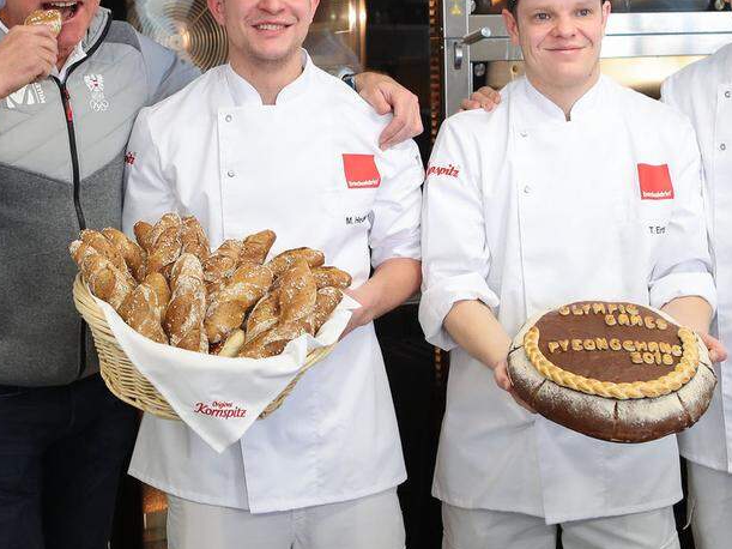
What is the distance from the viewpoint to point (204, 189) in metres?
2.36

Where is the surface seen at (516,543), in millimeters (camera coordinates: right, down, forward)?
(296, 530, 2533)

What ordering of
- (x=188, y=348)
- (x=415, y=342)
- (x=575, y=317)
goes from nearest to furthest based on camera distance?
1. (x=188, y=348)
2. (x=575, y=317)
3. (x=415, y=342)

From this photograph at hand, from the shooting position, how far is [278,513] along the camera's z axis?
2368 millimetres

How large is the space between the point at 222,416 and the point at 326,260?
518 mm

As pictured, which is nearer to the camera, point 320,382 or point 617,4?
point 320,382

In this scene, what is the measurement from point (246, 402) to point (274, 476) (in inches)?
15.4

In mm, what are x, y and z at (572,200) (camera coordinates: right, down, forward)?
(394, -142, 2463)

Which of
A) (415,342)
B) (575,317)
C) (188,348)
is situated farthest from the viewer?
(415,342)

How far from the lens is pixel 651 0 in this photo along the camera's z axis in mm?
3483

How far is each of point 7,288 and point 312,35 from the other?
3.63ft

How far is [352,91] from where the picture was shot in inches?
99.4

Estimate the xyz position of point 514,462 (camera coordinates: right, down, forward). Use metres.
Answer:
(0.29, 0.36, 2.48)

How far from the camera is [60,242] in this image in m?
2.35

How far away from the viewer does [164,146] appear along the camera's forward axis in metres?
2.39

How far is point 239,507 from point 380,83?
34.3 inches

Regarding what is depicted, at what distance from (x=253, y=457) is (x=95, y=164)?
0.63m

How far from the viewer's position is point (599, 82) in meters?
2.56

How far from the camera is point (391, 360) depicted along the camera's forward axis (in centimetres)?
326

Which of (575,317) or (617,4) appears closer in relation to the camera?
(575,317)

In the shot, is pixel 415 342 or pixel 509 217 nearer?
pixel 509 217

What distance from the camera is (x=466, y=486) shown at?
99.5 inches

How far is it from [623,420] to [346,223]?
25.7 inches
